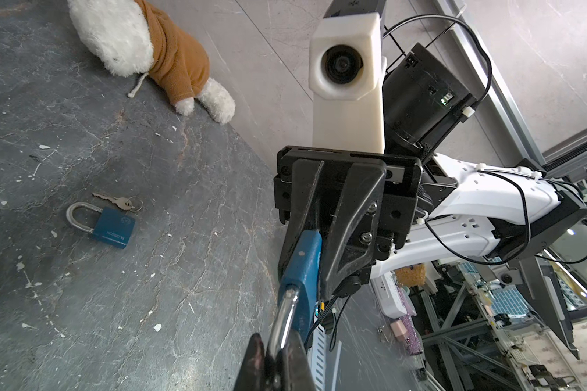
(1) Cutting the photo along a vertical line between the loose key seen at (116, 201) and the blue rectangular padlock seen at (302, 263), which half, left or right, would the blue rectangular padlock seen at (302, 263) end up in?
Solution: Right
(2) If I slice the image with a vertical cut through the gripper, which piece, left or right, would contain the loose key seen at (116, 201)?
Solution: Left
(3) If you swept your eyes down from the top edge of the picture, which of the blue rectangular padlock seen at (302, 263) or the loose key seen at (116, 201) would you come to first?
Solution: The loose key
(4) To touch the blue rectangular padlock seen at (302, 263), would the camera have to travel farther than the loose key seen at (116, 201) is from it?
Solution: No
(5) Starting a slow downward pan at the top of the picture, which would a viewer see before the other: the blue rectangular padlock seen at (302, 263) or the loose key seen at (116, 201)?
Solution: The loose key
